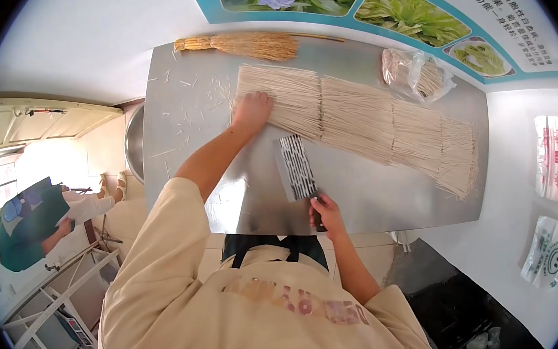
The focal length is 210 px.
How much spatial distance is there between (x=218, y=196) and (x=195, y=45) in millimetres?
521

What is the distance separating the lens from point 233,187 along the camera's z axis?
0.652m

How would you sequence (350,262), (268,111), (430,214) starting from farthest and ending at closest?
1. (430,214)
2. (268,111)
3. (350,262)

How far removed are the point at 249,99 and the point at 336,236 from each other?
0.432 metres

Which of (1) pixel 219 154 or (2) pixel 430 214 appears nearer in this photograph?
(1) pixel 219 154

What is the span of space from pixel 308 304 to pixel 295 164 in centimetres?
41.2

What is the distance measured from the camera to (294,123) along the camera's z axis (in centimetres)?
59.8

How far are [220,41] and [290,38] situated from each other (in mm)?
220

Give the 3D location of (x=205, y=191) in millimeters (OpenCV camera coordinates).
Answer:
(-139, 31, 369)

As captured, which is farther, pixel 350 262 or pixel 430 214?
pixel 430 214

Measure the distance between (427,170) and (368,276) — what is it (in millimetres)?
500

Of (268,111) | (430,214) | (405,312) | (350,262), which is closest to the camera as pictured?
(405,312)

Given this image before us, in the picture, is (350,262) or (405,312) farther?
(350,262)

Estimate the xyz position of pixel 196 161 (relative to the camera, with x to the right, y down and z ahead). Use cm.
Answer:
(-15.2, -2.6, 35.8)

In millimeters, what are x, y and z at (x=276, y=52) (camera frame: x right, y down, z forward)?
(-9, -381, 559)

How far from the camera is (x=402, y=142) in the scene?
2.021 ft

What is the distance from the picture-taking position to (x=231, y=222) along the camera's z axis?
659 mm

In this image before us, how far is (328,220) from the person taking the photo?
0.543 meters

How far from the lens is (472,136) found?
0.620 meters

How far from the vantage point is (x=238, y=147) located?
46.6 centimetres

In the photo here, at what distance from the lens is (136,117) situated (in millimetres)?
1165

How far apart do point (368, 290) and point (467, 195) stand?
76.4cm

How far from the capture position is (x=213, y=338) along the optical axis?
6.08 inches
